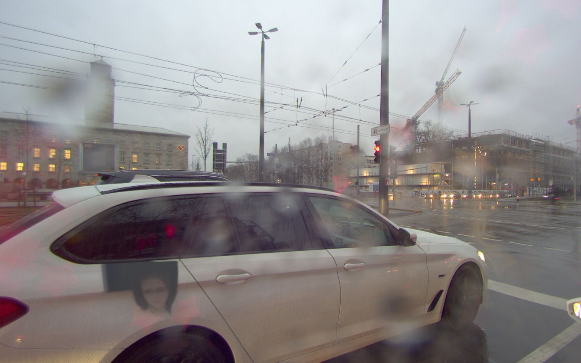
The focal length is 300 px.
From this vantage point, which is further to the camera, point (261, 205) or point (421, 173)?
point (421, 173)

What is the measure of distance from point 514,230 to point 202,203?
35.2ft

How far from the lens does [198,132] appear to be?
21.8 metres

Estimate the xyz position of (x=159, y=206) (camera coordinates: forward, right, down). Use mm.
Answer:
(1961, -877, 144)

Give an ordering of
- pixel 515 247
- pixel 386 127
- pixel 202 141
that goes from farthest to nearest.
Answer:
pixel 202 141
pixel 386 127
pixel 515 247

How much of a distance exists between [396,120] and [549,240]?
25.8 ft

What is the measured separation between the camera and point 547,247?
23.6 ft

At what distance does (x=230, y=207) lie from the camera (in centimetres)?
216

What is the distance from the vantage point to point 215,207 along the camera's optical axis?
2.06m

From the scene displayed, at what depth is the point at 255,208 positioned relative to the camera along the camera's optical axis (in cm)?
227

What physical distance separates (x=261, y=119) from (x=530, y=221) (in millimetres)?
19467

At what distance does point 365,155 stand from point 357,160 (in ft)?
1.68

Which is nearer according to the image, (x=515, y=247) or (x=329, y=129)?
(x=515, y=247)

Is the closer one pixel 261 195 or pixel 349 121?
pixel 261 195

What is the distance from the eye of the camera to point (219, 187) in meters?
2.11

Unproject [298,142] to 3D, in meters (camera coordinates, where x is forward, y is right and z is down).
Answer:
(23.45, 0.44, -3.08)

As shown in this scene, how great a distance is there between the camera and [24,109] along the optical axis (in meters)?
16.5

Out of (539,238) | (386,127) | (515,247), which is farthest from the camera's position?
(386,127)

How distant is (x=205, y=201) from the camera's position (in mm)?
2039

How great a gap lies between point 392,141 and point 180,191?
13823mm

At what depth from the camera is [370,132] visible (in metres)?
15.2

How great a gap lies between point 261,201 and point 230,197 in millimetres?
248

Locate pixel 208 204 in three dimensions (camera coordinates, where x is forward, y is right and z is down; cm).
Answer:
(209, -60, 14)
